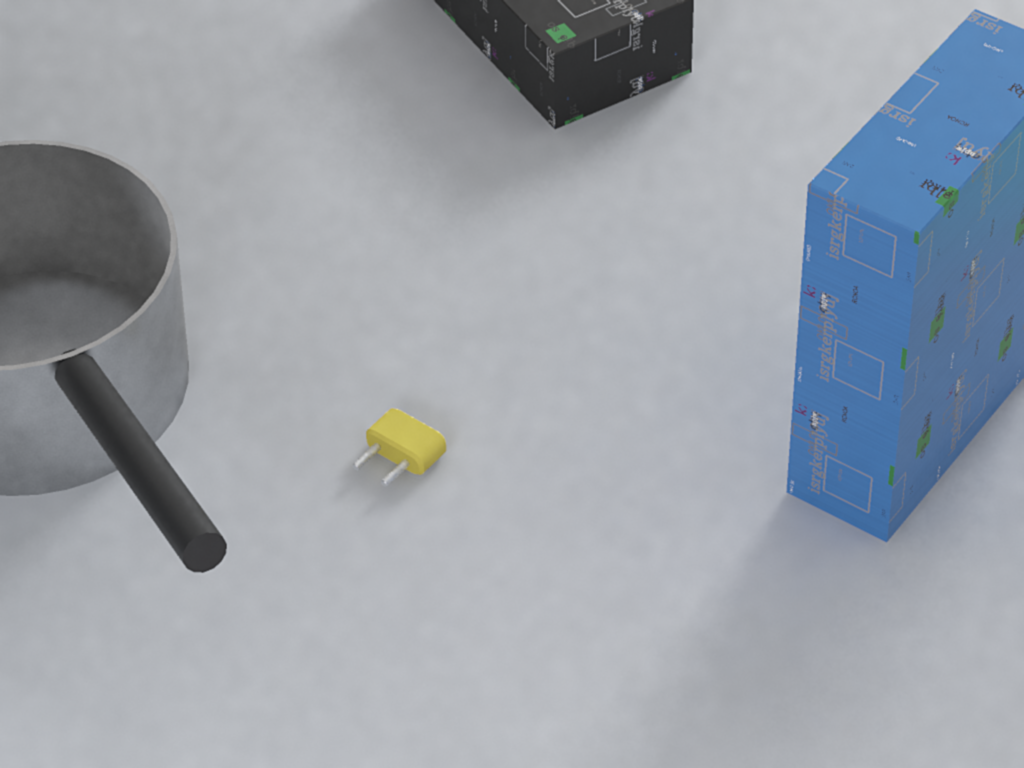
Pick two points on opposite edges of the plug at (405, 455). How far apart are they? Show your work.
Physical size ≈ 3.8 cm
Endpoints: (366, 432), (427, 468)
Size in the image = √((427 - 366)² + (468 - 432)²) = 71 px
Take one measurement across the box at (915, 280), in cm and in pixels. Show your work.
Physical size ≈ 24.2 cm
Endpoints: (898, 528), (931, 54)
Size in the image = √((931 - 898)² + (528 - 54)²) = 475 px
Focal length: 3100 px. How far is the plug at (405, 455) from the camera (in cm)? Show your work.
Distance = focal length · physical size / size in the image = 3100 · 3.8 / 71 = 165.9 cm
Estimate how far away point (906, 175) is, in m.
1.43
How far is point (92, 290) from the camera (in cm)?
169.1
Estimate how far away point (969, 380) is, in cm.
156.1
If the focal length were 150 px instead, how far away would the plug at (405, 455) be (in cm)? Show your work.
Distance = focal length · physical size / size in the image = 150 · 3.8 / 71 = 8.0 cm
